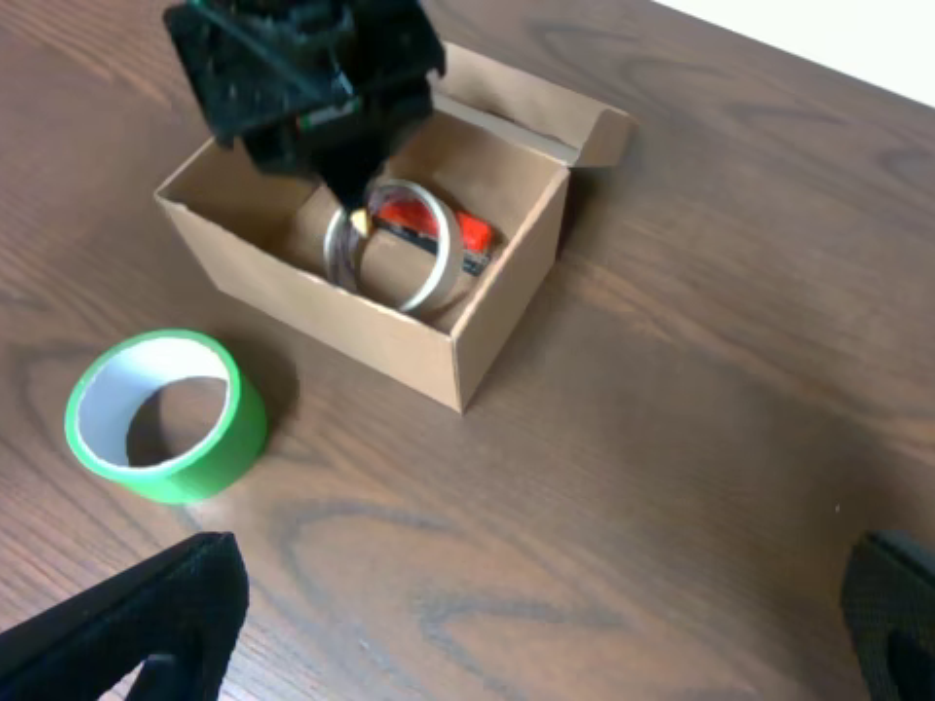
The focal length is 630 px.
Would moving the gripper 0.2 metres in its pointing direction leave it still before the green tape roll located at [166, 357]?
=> Yes.
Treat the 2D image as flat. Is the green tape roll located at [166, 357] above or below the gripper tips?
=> Above.
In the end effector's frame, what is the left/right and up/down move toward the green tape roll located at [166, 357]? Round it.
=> Left 0.22 metres and down 0.09 metres.
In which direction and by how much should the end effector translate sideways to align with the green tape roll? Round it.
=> Left 0.22 metres.
